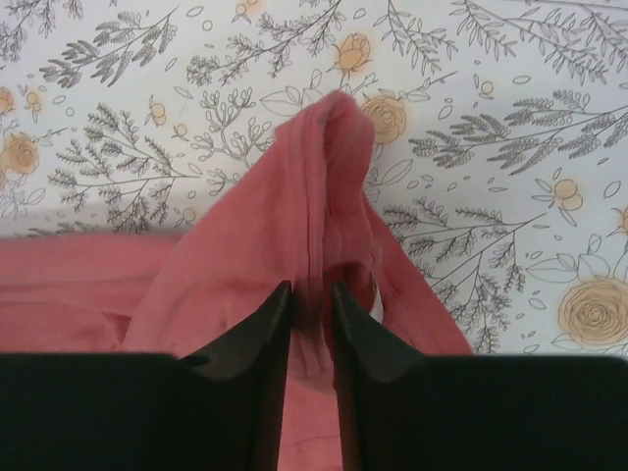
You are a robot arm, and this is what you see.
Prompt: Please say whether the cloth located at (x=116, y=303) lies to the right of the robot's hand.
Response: Nope

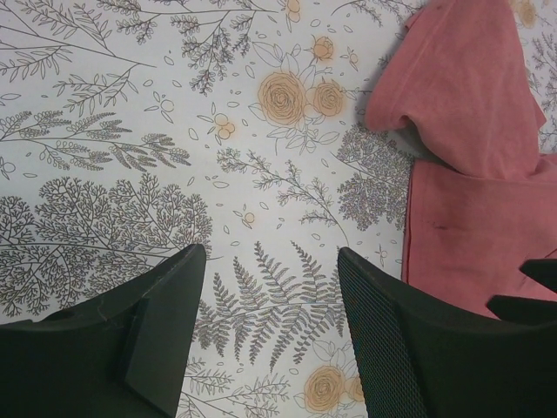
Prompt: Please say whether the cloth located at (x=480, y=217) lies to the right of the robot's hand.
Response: Yep

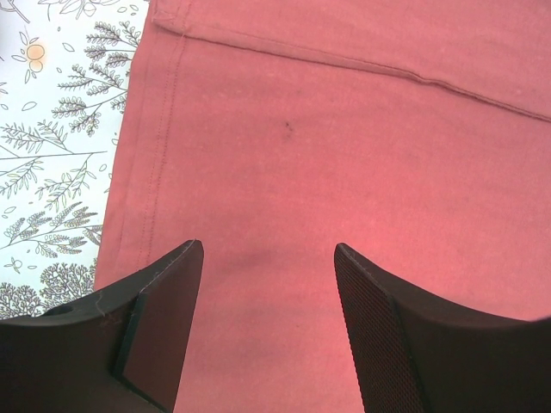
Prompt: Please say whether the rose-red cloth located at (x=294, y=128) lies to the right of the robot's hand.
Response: Yep

